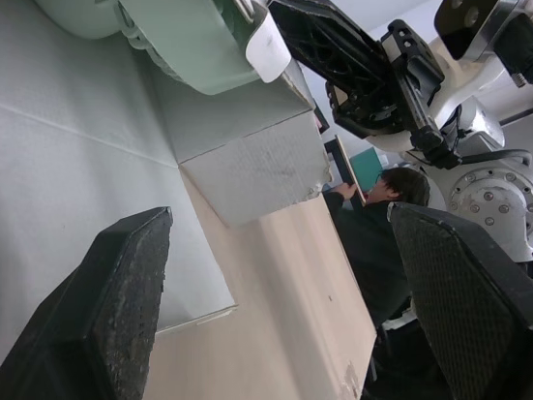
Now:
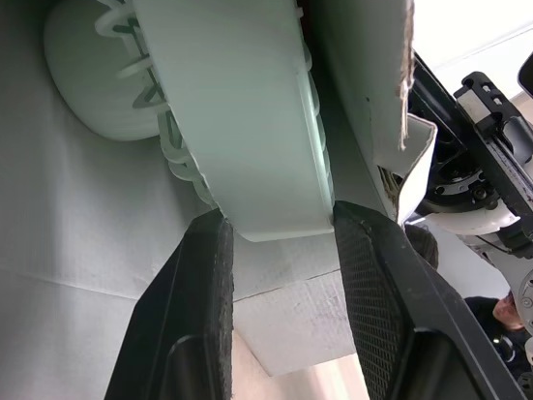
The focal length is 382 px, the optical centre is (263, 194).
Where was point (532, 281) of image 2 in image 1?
[458, 189]
